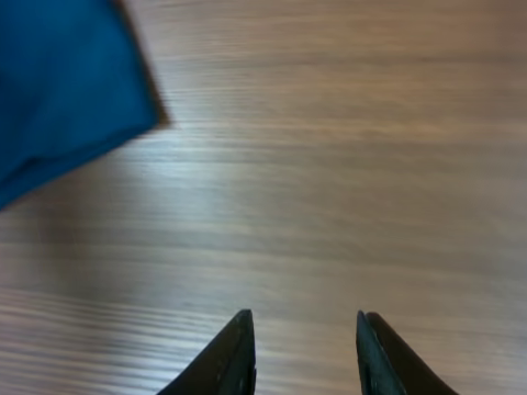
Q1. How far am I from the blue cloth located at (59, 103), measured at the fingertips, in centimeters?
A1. 28.8 cm

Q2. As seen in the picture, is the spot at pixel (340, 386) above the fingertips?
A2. no

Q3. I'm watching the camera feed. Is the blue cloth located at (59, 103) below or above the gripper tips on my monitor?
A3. above

